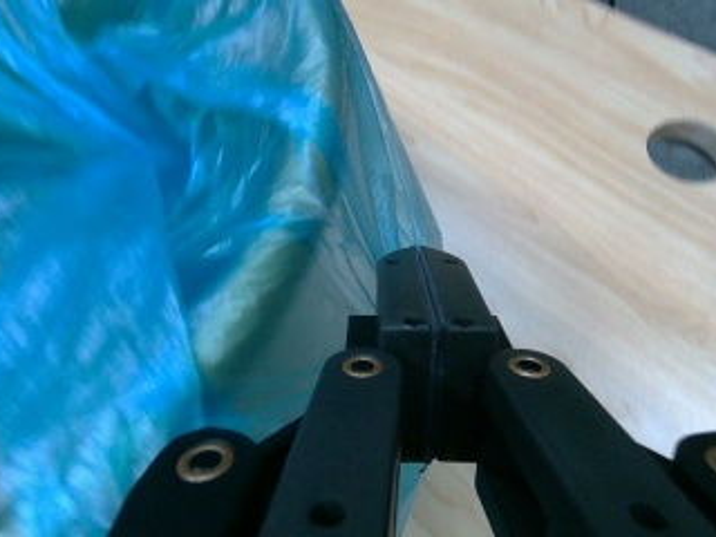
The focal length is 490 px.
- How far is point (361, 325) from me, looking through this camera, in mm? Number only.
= 95
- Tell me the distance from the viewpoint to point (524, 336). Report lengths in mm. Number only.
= 266
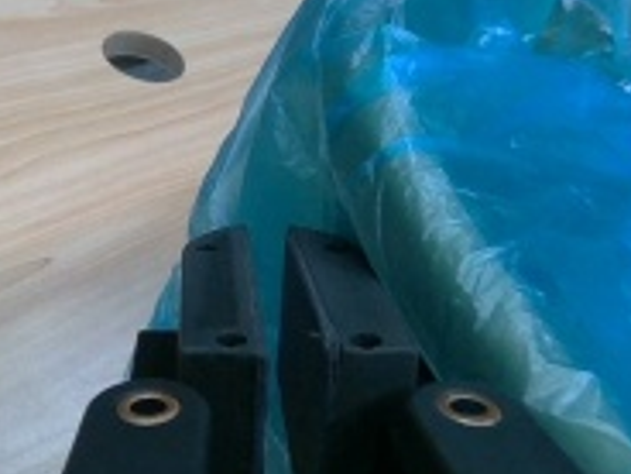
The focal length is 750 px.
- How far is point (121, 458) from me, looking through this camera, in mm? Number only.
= 62
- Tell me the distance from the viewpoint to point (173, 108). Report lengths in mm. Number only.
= 413
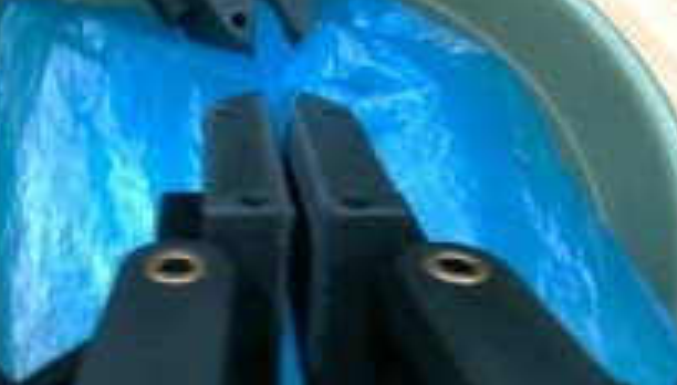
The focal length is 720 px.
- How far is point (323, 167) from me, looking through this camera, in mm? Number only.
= 88
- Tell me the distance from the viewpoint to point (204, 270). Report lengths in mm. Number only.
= 70
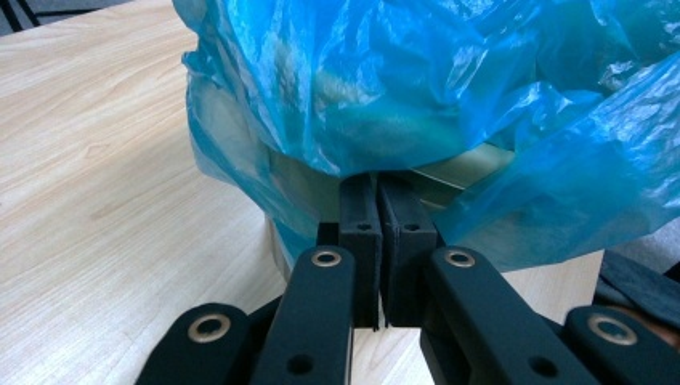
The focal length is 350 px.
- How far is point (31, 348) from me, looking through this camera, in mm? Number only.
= 206
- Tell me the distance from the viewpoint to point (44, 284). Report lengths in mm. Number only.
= 227
